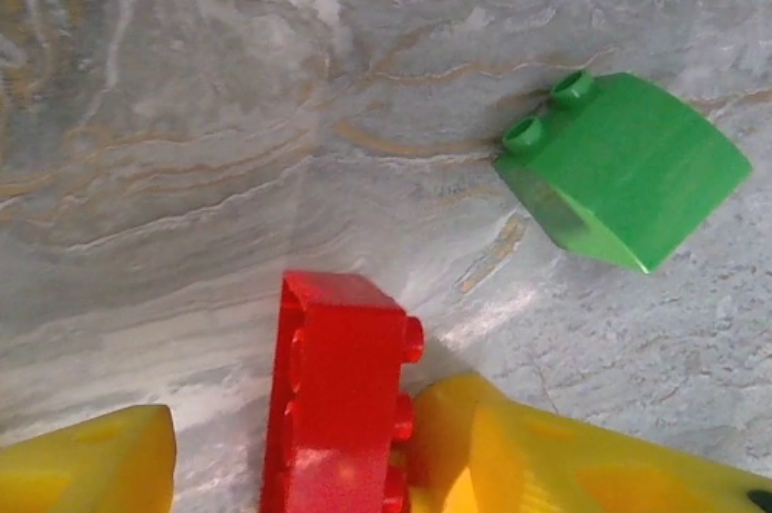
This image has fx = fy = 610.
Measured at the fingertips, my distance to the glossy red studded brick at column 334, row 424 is 2.0 cm.
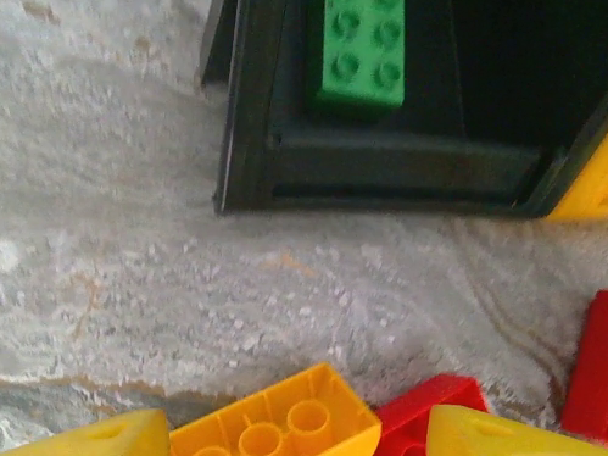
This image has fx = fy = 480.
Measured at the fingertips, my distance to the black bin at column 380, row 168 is 8.4 cm.
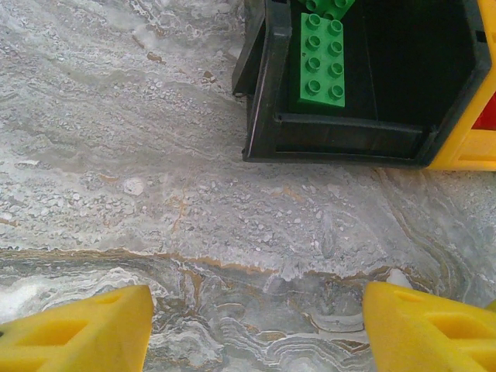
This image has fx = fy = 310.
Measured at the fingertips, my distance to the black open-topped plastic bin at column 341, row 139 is 10.9 cm.
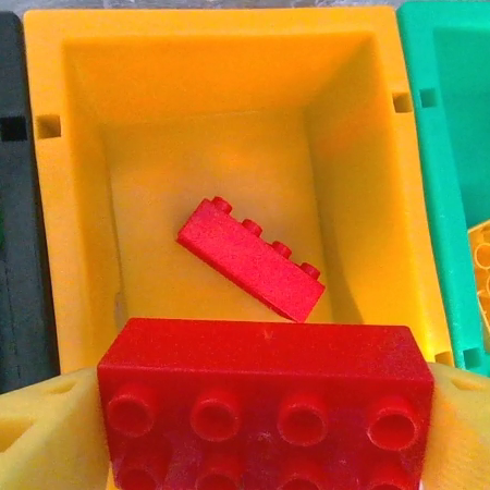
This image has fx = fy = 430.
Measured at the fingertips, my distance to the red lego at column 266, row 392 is 1.7 cm.
